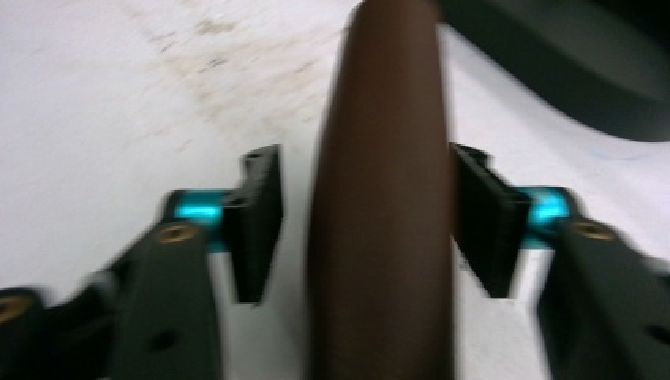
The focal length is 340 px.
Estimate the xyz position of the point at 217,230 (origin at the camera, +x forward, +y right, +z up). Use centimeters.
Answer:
(8.3, -2.8, -1.0)

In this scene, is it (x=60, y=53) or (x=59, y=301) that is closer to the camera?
(x=59, y=301)

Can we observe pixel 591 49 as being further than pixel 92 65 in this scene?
Yes

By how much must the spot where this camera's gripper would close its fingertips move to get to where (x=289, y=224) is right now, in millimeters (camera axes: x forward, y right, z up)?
(36, -28, -8)

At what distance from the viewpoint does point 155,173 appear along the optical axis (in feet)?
0.50

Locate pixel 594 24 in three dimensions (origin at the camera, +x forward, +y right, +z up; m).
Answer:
(0.259, 0.197, 0.125)

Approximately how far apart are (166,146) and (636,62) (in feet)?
1.01

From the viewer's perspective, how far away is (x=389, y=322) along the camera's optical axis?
0.07 meters

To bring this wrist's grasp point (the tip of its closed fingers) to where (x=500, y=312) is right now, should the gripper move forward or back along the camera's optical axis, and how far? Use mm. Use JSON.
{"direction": "forward", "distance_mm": 27}

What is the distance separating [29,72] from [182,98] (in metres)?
0.08

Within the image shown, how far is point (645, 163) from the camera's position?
192 millimetres

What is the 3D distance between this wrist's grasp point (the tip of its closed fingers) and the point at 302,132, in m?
0.07

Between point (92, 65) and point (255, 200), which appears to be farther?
point (92, 65)

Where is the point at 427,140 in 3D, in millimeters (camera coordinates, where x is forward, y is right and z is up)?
(84, 23, 12)

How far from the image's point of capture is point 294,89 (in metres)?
0.19

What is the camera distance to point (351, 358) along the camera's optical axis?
67mm

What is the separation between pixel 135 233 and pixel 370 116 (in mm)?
110

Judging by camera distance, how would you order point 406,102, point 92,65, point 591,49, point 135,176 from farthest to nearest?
point 591,49
point 92,65
point 135,176
point 406,102

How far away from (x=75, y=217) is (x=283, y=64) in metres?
0.13

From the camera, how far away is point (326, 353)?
6.9 centimetres

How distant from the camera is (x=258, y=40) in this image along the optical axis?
204 mm

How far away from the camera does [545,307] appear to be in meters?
0.07

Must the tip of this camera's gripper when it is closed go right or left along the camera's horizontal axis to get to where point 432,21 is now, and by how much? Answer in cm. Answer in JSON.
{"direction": "right", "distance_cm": 1.9}

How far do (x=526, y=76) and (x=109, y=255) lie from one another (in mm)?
237

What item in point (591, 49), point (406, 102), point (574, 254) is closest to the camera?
point (574, 254)

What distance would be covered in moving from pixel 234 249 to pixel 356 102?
4.7cm

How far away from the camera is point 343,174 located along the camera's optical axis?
8.1cm
